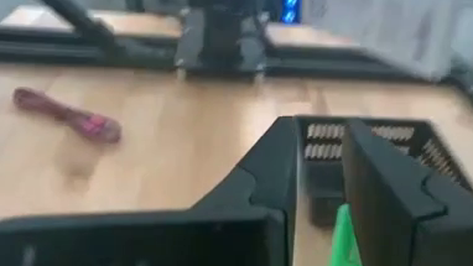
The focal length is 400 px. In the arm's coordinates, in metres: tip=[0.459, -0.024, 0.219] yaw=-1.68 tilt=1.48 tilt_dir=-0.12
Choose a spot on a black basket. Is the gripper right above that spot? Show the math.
Black basket: at (411, 135)
Where the gripper would land: below the picture
Gap right in the picture ≈ 0.143 m
Gap up in the picture ≈ 0.278 m
Picture right, in the arm's axes = (cos(yaw), sin(yaw)) = (cos(-1.68), sin(-1.68)) = (-0.109, -0.994)
Picture up, in the arm's axes = (-sin(yaw), cos(yaw)) = (0.994, -0.109)
Move = gap right × picture right + gap up × picture up = 0.143 × (-0.109, -0.994) + 0.278 × (0.994, -0.109) = (0.261, -0.172) m
Target = tip + move = (0.459, -0.024) + (0.261, -0.172) = (0.720, -0.196) m
Distance to move = √(0.261² + (-0.172)²) = 0.313 m
Lined up (within 0.02 m)? 0.313 ≥ 0.02, so no
